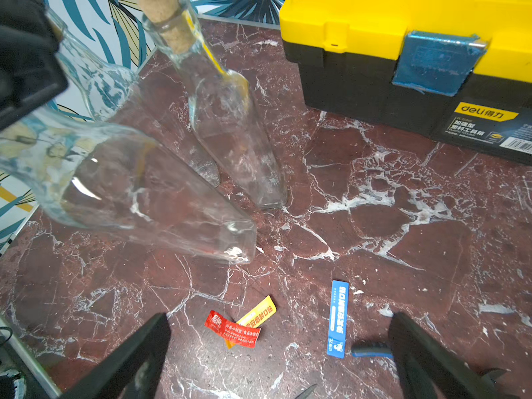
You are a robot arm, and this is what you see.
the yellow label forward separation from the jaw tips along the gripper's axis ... 14.3 cm
